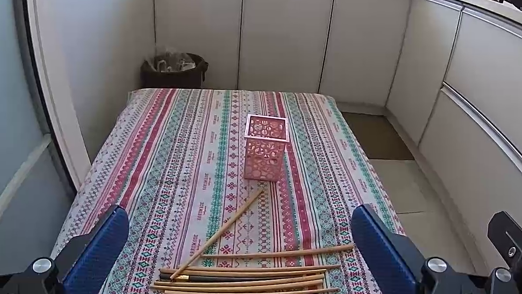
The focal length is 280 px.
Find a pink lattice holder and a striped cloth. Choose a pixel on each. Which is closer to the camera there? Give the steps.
Pink lattice holder: pixel (265, 145), depth ≈ 47.1 cm
Striped cloth: pixel (170, 157), depth ≈ 55.7 cm
Compare the depths: 47.1 < 55.7
Answer: pink lattice holder
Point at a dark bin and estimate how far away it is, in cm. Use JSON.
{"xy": [151, 78], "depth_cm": 103.8}
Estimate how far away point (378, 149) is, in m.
1.16
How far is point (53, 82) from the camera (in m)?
0.36
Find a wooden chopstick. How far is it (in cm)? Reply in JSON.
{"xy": [242, 209], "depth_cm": 45.4}
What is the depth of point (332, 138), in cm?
65.2
